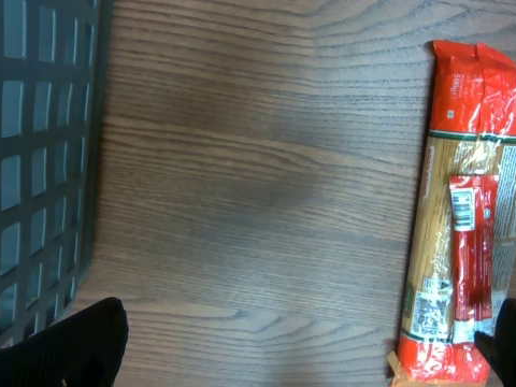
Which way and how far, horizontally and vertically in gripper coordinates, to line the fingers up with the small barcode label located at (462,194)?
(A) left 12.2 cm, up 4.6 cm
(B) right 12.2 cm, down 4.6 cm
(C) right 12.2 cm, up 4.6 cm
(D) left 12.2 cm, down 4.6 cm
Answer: B
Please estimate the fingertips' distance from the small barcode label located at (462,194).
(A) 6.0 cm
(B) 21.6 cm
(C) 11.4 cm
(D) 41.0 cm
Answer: B
